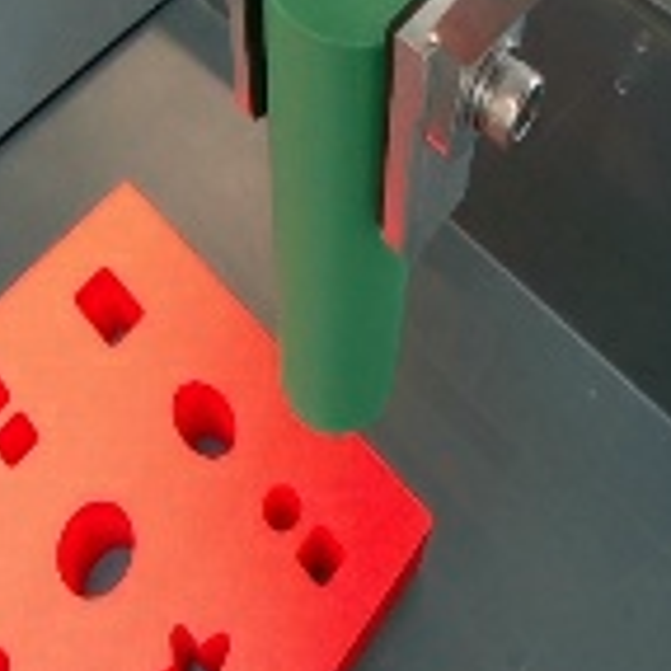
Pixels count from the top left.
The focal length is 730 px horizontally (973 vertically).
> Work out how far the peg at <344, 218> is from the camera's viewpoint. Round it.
14cm.
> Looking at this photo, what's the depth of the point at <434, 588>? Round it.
39cm.
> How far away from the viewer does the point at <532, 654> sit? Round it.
38cm.
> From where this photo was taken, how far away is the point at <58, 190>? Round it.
47cm.
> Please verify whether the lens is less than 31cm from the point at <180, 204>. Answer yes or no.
No.
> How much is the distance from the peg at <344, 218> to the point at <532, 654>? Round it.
29cm.
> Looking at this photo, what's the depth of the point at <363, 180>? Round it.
14cm.
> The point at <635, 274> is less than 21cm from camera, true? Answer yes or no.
No.
